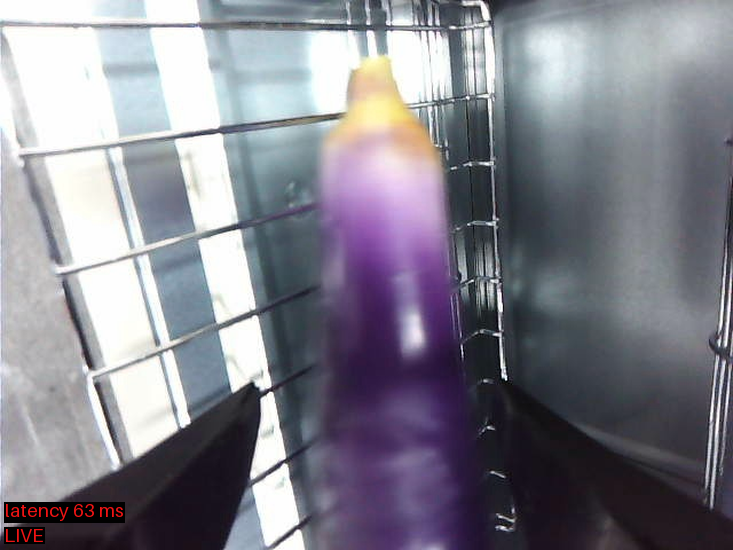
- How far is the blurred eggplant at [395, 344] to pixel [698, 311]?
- Around 165 mm.
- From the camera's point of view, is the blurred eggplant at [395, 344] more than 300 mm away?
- No.
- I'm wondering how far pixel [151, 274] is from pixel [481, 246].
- Around 165 mm.
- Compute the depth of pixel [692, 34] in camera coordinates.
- Around 210 mm.
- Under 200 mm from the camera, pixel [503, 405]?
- Yes.
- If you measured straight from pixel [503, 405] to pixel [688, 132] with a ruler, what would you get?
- Around 173 mm.
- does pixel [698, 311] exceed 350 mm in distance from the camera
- No.
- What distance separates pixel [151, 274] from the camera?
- Around 189 mm.
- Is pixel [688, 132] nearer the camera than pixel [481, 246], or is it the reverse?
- Pixel [688, 132].
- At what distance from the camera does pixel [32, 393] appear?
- Around 165 mm.
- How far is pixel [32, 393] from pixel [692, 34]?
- Around 277 mm.
